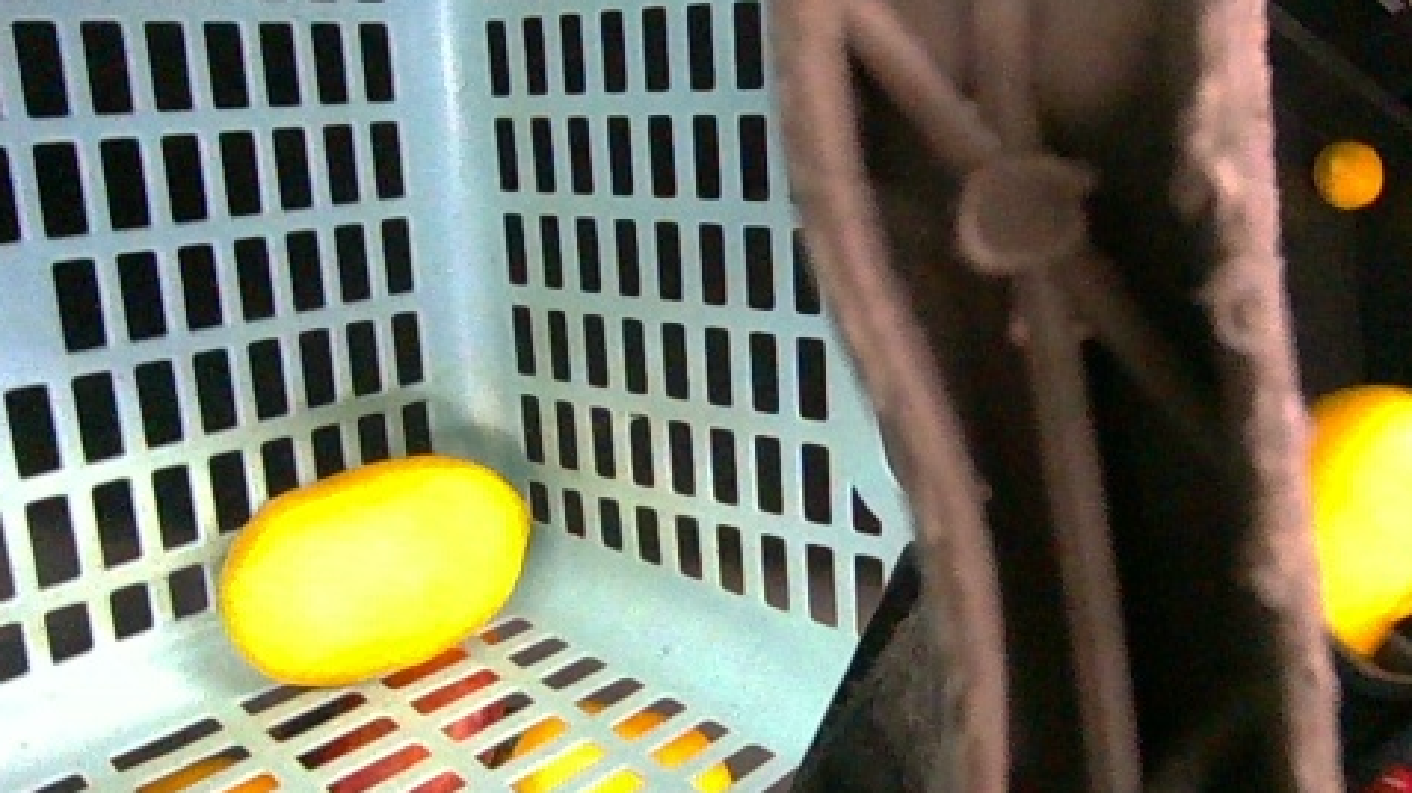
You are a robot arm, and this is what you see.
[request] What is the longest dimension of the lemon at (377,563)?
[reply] close to 7.9 cm
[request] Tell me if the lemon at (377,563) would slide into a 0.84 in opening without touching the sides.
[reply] No.
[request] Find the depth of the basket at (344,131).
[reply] Approximately 32.0 cm.
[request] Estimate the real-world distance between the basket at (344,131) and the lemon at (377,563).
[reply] They're about 11.7 cm apart.
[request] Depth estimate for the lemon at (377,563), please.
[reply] Close to 29.7 cm.
